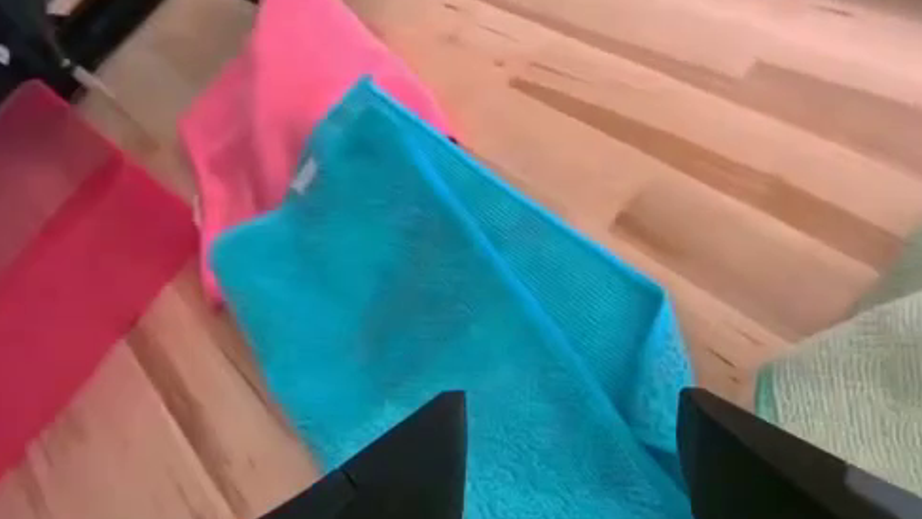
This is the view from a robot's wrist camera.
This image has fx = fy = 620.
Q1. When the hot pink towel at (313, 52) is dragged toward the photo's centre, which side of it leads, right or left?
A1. Right

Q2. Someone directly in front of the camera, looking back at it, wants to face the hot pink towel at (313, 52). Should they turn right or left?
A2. Right

